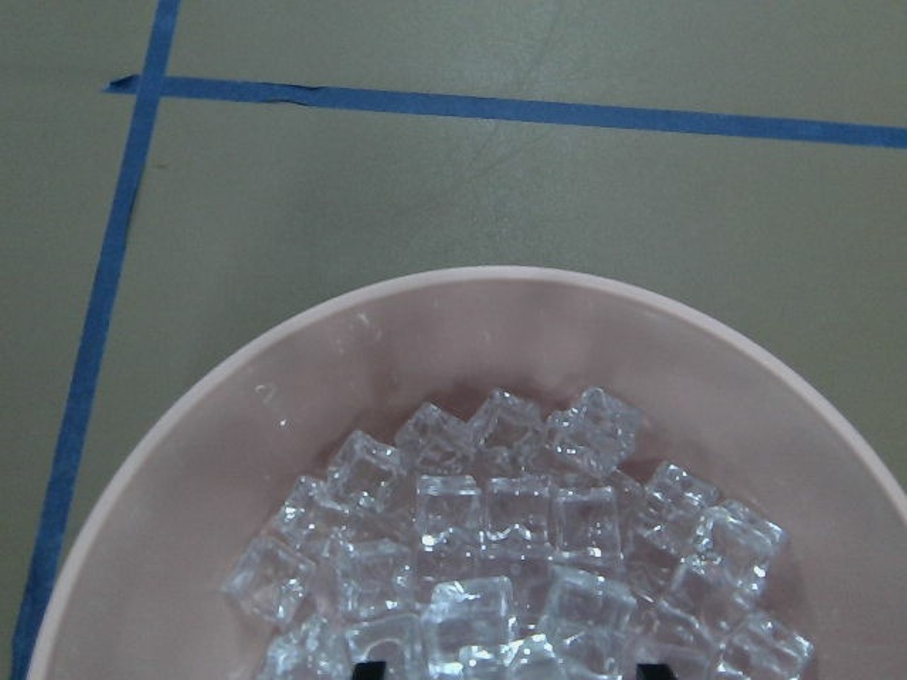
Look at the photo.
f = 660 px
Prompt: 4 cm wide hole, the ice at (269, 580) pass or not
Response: Yes

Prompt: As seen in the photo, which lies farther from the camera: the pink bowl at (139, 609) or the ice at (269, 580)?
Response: The ice

